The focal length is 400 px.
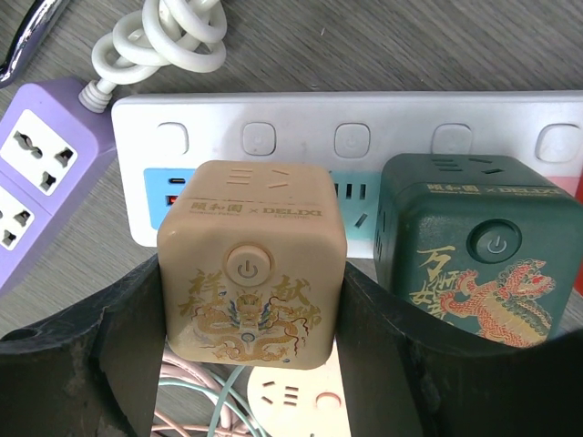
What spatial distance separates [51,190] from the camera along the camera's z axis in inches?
7.87

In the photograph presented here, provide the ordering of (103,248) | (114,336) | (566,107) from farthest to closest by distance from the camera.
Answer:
(103,248) → (566,107) → (114,336)

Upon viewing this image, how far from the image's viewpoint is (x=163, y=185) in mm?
193

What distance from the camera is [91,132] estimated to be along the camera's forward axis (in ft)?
0.612

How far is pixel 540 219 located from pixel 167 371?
0.788 feet

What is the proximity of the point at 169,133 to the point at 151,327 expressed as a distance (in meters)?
0.101

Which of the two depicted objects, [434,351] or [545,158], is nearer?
[434,351]

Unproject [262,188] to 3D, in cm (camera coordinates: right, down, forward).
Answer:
(-1.0, -1.0, 13.4)

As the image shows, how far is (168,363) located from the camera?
0.270m

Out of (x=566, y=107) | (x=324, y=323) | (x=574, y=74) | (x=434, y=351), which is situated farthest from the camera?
(x=574, y=74)

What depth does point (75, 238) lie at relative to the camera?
246 millimetres

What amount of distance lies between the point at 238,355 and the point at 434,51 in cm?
16.0

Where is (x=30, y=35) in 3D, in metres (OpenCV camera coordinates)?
(-0.134, -0.094, 0.190)

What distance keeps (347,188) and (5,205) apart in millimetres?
186

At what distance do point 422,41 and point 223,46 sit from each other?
92 millimetres

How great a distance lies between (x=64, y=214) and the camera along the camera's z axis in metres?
0.222

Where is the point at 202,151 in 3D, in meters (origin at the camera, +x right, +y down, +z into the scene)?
(-0.043, -0.032, 0.186)

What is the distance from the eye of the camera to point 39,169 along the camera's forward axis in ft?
0.643

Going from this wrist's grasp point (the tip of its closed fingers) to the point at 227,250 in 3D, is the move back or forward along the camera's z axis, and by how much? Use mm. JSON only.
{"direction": "back", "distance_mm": 33}

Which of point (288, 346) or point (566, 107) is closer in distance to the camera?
point (288, 346)

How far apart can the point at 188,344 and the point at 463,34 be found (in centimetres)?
17.7

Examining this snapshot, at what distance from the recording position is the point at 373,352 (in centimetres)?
9.4

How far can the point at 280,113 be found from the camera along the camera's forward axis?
17.6cm

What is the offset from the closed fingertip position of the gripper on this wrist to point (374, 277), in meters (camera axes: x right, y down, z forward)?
(0.063, 0.017, 0.087)

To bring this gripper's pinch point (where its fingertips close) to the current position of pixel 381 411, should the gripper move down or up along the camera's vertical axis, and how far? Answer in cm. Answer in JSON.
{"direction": "down", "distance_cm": 2.5}

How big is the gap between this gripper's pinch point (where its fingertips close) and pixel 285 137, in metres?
0.063

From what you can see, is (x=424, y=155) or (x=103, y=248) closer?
(x=424, y=155)
